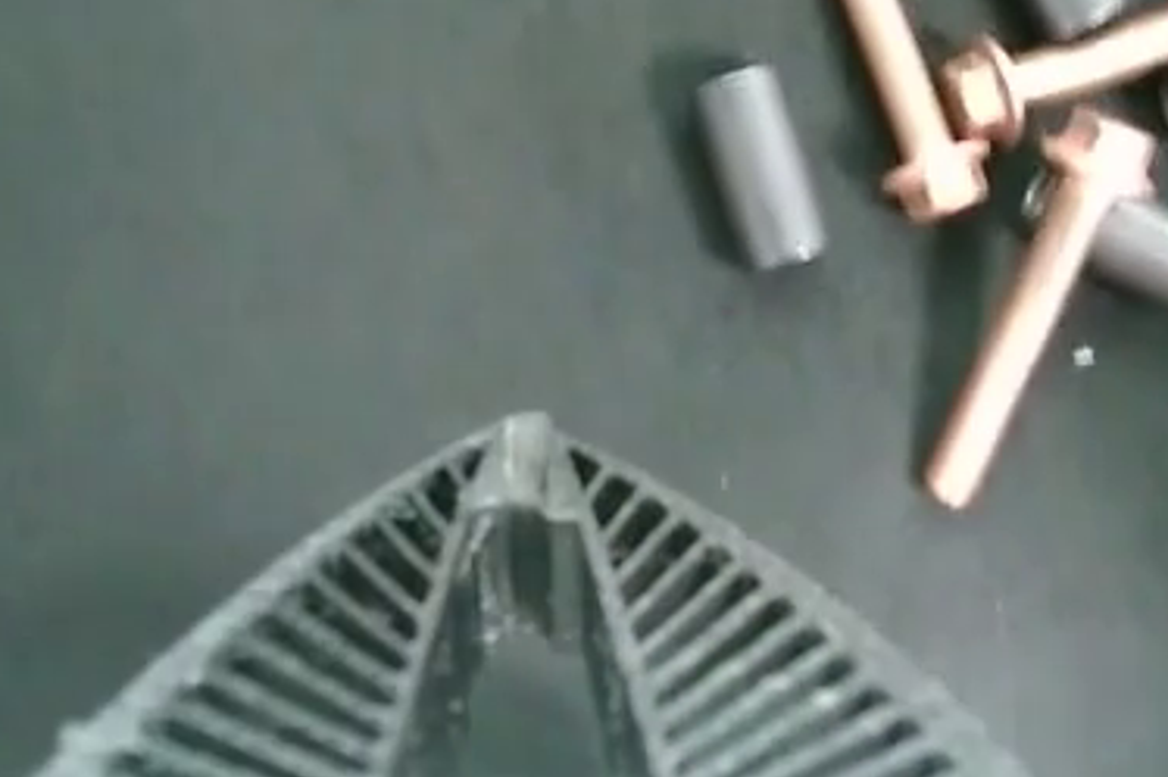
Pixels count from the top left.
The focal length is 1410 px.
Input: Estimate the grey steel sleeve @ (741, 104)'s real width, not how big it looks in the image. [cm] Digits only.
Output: 1.4
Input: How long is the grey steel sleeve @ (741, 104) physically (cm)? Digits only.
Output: 3.5
